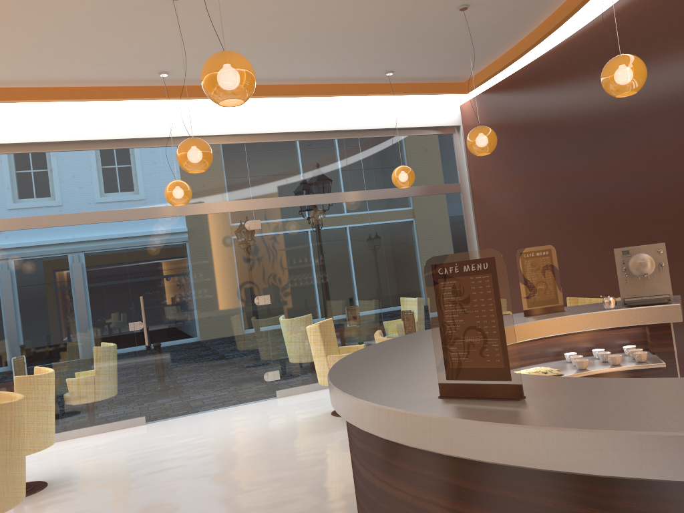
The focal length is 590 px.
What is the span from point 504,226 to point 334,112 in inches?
112

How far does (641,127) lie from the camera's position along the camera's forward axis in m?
5.66

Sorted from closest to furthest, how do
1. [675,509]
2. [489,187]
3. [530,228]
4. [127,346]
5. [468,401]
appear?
[675,509] < [468,401] < [127,346] < [530,228] < [489,187]

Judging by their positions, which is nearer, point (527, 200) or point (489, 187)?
point (527, 200)

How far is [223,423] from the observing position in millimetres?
6700

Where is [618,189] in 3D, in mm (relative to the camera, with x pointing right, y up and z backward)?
(2853, 692, -6104)

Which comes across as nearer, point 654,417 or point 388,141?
point 654,417

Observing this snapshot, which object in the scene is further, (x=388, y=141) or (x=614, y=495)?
(x=388, y=141)

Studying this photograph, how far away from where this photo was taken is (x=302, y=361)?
792cm

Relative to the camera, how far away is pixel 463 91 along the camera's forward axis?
8.46 m

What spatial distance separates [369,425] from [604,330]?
2149mm

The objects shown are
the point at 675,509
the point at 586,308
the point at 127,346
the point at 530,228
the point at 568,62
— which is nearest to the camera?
the point at 675,509

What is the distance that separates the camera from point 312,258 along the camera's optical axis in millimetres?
8068

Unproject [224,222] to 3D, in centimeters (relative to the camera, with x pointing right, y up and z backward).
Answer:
(-153, 45, -770)

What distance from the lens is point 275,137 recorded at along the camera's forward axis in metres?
8.01

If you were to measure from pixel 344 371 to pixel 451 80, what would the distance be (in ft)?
22.1

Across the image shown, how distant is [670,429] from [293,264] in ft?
22.7

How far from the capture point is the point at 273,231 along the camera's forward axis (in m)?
7.91

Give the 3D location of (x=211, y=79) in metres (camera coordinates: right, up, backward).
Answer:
(-0.68, 0.93, -3.11)

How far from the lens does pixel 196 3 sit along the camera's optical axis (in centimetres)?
516

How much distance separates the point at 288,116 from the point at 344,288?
246 cm

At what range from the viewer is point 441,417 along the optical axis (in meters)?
1.53

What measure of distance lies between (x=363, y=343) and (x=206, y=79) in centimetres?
562
